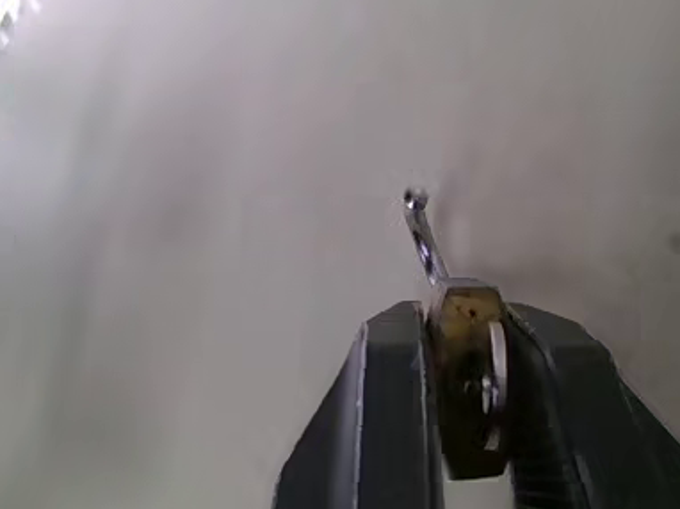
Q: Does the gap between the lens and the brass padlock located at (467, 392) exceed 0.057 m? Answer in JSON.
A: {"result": true}
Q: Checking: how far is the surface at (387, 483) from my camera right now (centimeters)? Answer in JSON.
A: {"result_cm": 6.3}
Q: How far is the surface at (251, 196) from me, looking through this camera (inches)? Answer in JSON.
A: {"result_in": 6.8}
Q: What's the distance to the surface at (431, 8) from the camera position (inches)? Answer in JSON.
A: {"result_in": 5.6}
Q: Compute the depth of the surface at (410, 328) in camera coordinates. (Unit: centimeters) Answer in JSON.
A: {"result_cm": 8.7}
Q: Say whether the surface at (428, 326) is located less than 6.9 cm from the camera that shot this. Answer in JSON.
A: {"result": false}
